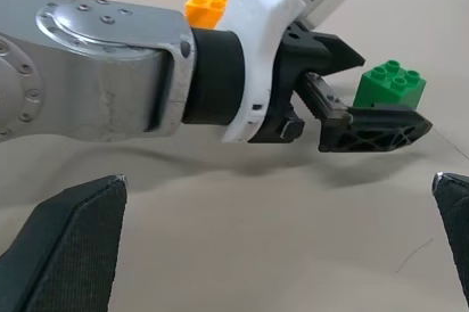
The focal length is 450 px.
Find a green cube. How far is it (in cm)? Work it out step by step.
Location: (388, 83)
Opposite edges: (360, 83), (425, 85)
Apparent size = √((425 − 360)² + (85 − 83)²) = 65 px
True size ≈ 4.0 cm
Distance from the camera = focal length × true size ÷ apparent size = 450 × 4.0 ÷ 65 = 27.7 cm
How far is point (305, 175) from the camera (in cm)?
25.6
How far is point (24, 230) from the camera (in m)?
0.071
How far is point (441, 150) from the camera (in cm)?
28.2
